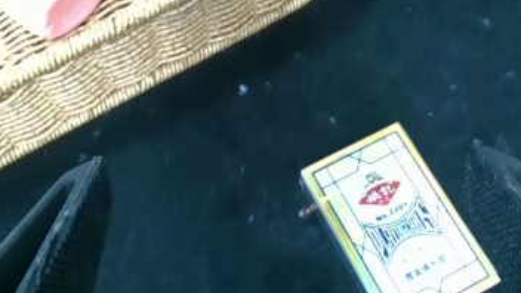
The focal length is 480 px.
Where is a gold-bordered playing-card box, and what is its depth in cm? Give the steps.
Position in the image: (421, 264)
Edges: (346, 257), (448, 200)
Span in the image = √((448 − 346)² + (257 − 200)²) = 117 px
True span ≈ 6.2 cm
Depth = focal length × true span / span in the image = 480 × 6.2 / 117 = 25.4 cm
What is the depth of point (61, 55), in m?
0.22
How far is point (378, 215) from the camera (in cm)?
24.6
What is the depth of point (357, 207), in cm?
24.8
